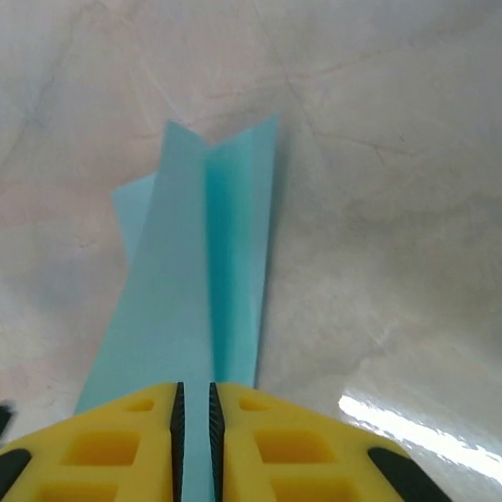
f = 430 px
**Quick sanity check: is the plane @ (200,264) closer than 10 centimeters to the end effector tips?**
yep

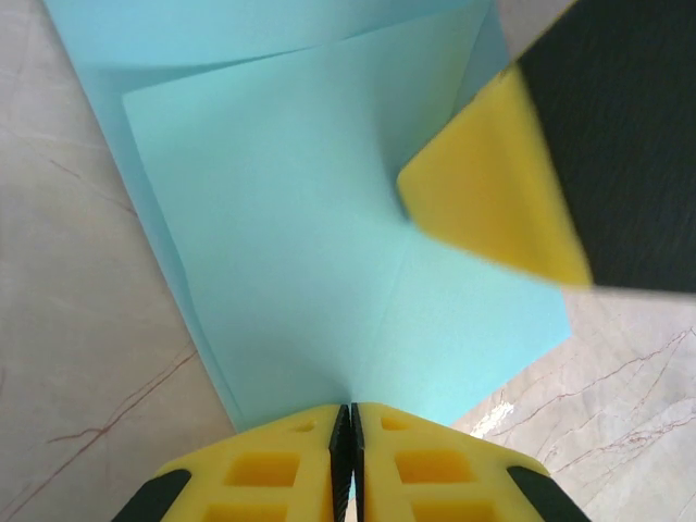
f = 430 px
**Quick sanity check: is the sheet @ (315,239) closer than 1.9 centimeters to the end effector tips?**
nope

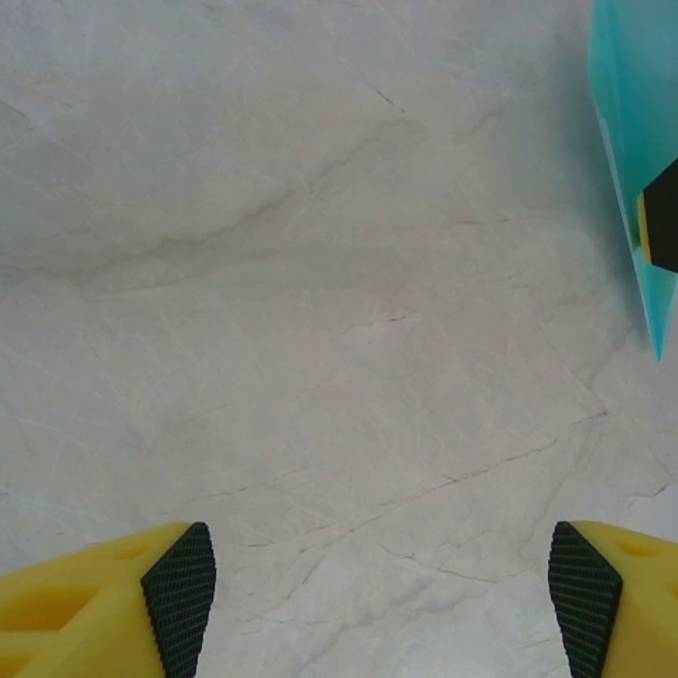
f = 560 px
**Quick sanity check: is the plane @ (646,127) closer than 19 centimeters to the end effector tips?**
nope

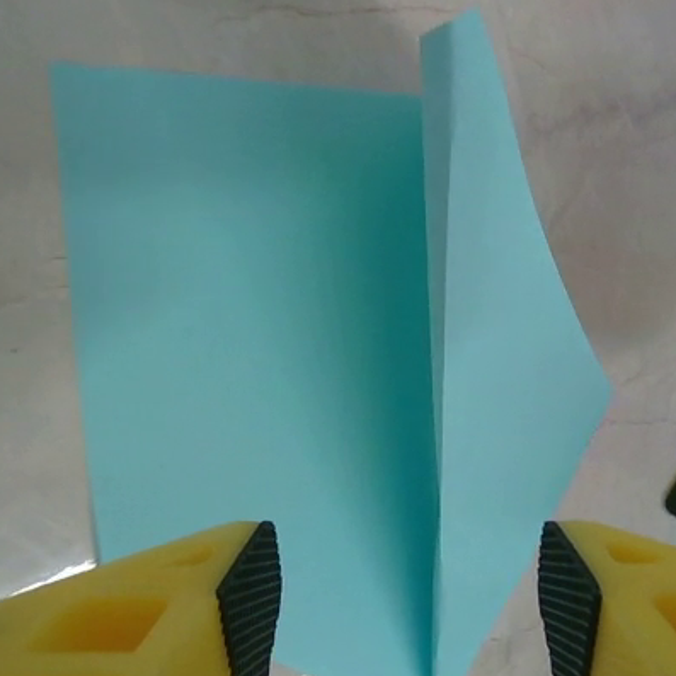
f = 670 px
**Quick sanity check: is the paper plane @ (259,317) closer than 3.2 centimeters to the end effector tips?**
nope

